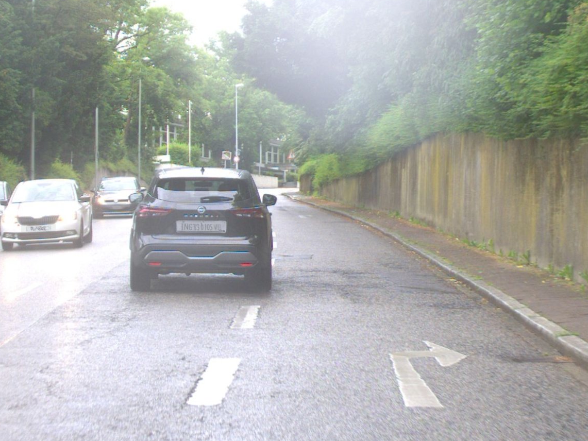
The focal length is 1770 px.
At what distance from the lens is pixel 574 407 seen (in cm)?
1176

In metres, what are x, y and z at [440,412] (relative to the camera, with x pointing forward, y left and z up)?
(11.22, -0.93, -1.21)

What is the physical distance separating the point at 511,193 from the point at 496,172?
2.68 metres

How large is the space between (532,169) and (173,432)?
19.0m

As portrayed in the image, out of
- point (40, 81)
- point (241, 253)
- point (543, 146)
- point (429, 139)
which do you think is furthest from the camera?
point (40, 81)

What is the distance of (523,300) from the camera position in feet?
66.4

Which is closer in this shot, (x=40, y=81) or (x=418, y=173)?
(x=418, y=173)

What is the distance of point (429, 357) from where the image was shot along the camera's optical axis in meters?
14.8

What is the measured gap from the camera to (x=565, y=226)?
24.9 meters

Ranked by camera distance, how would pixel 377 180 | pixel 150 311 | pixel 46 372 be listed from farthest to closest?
pixel 377 180 > pixel 150 311 > pixel 46 372

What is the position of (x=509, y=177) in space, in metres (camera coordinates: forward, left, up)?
(32.28, -3.94, 0.78)

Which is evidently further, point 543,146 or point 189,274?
point 543,146

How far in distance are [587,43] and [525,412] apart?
395 inches

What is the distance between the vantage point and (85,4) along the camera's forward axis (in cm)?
7816

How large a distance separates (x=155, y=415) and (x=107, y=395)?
0.98 metres

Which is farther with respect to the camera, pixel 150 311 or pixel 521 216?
pixel 521 216

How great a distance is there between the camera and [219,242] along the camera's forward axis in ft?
71.1

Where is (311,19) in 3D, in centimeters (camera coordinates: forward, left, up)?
(7396, -74, 836)

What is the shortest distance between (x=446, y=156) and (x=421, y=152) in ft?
26.0

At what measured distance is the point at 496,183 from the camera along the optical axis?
114ft

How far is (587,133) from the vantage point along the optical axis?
23205mm

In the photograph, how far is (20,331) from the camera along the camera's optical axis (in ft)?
55.8

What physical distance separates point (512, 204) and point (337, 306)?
457 inches
